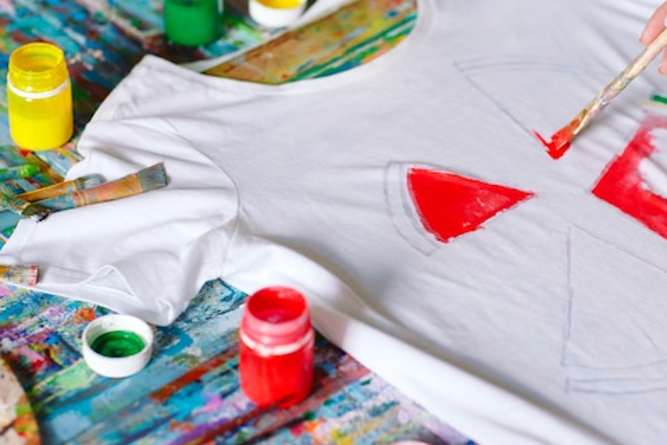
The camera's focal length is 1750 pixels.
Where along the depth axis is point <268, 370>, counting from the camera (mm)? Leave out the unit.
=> 871
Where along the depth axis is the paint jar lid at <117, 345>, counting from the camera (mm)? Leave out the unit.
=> 909
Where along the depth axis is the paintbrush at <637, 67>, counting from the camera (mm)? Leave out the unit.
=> 990
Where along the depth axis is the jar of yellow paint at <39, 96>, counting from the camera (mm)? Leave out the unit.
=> 991
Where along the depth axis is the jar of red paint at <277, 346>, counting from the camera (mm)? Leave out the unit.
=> 861
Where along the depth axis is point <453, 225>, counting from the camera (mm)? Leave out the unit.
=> 971
